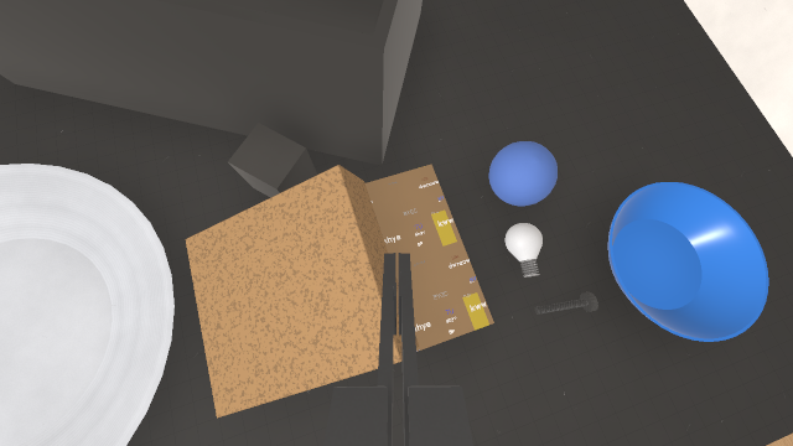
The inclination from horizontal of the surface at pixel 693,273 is 0°.
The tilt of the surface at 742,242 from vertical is 30°.
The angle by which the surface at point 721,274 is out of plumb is 38°.
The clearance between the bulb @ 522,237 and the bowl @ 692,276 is 1.7 inches.
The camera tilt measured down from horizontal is 74°.
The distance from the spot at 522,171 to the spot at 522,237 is 1.9 inches.
